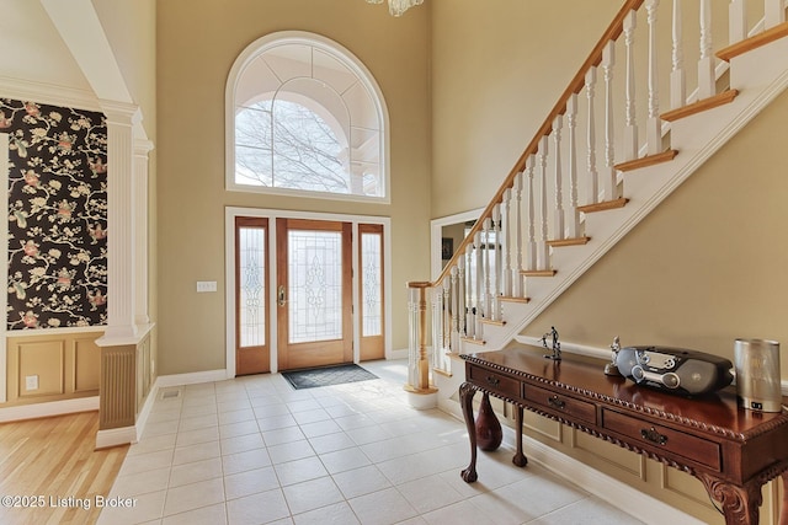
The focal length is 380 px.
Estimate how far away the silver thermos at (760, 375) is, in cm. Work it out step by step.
Opposite edges: (756, 338), (759, 412)
Actual span across the line of sight: about 26.8 cm
Apparent span = sqrt((759 - 756)^2 + (412 - 338)^2) = 74 px
Distance = focal length * actual span / apparent span = 380 * 26.8 / 74 = 137.6 cm
